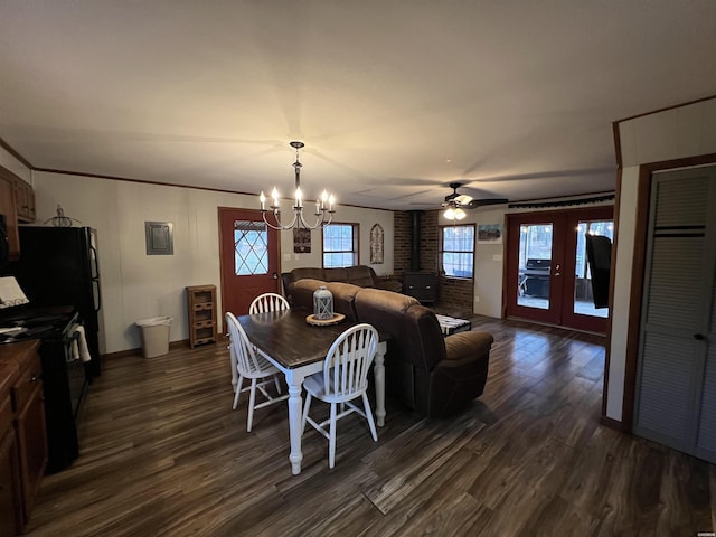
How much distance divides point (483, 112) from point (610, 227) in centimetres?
426

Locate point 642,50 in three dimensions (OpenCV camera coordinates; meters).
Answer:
(1.28, -0.98, 1.35)

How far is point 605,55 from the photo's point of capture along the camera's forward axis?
4.56ft

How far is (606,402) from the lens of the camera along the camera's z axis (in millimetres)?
2496

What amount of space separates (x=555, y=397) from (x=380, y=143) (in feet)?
9.69

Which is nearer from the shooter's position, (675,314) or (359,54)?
(359,54)

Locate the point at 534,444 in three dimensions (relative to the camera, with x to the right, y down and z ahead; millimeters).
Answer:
(1337, 1337, 2279)

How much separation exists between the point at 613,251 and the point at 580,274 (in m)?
3.28

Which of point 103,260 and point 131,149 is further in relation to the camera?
point 103,260

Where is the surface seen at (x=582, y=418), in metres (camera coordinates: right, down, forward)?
(1.94, 1.30, 2.60)

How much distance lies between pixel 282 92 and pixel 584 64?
5.12 feet

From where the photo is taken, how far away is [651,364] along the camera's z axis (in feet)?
7.40

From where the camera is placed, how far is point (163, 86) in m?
1.67

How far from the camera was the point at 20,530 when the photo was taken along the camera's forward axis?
5.05ft

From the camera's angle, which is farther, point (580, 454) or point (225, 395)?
point (225, 395)

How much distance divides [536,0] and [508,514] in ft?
8.02

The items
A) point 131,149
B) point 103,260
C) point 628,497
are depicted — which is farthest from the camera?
point 103,260

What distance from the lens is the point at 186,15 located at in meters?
1.16

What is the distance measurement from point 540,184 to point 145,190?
5406 mm

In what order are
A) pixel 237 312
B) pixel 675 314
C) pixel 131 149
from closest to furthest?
pixel 675 314
pixel 131 149
pixel 237 312

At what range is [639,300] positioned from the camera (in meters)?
2.26

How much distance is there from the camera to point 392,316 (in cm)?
249

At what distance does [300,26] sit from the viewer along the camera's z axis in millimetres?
1223
